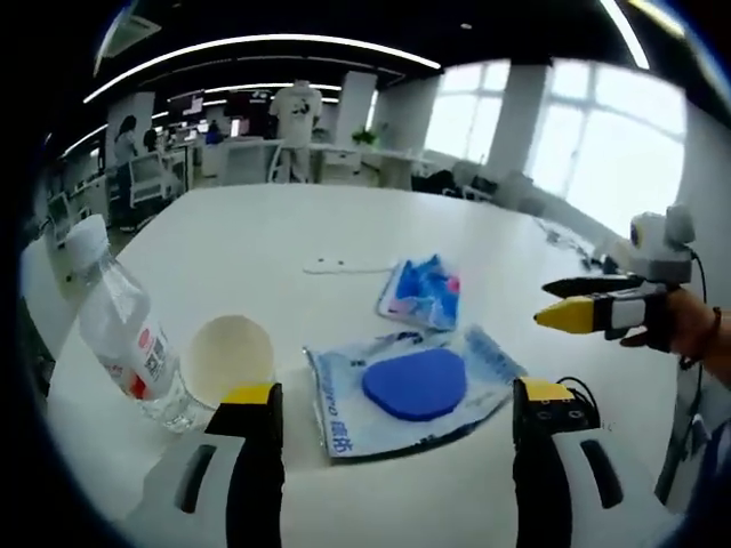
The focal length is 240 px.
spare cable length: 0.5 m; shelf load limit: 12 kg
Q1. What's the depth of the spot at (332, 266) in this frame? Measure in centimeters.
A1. 37.9 centimetres

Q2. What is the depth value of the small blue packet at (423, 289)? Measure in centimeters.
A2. 31.5 centimetres

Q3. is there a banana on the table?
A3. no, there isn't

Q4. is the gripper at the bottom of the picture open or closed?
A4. it's open, with its two jaws spread wide apart.

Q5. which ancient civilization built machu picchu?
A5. the inca

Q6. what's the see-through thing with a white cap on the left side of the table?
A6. it's a clear plastic bottle.

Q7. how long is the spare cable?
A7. 0.5 m

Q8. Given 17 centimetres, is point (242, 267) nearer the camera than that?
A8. nope

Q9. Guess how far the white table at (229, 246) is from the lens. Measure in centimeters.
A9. 37.0 centimetres

